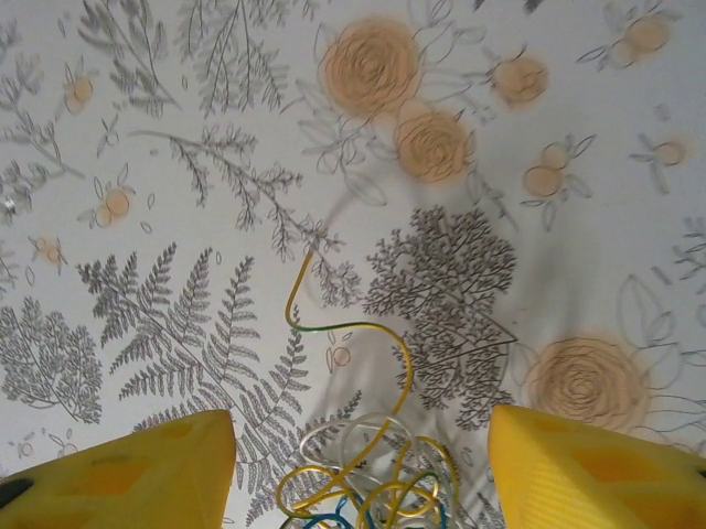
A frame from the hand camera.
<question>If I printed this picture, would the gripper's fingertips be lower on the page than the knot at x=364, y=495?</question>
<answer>no</answer>
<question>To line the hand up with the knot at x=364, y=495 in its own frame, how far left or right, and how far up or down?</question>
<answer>0.1 inches to the right; 3.2 inches down</answer>
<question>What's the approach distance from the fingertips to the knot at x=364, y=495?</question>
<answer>roughly 1.8 inches</answer>
